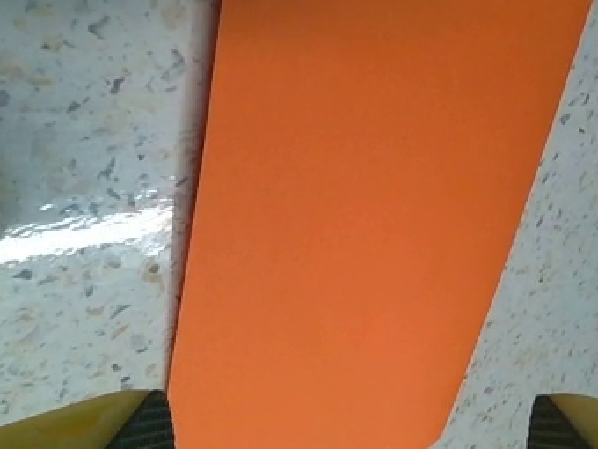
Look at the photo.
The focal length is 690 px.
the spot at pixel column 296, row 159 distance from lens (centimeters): 14
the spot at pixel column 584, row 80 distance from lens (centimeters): 19
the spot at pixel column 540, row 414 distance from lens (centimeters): 9
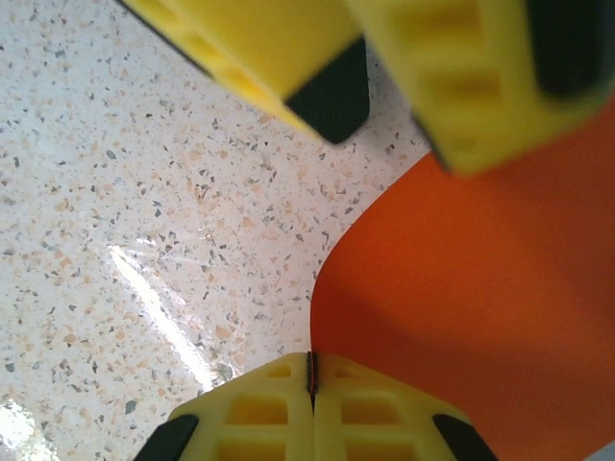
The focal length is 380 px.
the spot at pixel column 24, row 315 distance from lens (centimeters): 14
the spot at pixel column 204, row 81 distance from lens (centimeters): 14
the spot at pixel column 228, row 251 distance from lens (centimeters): 13
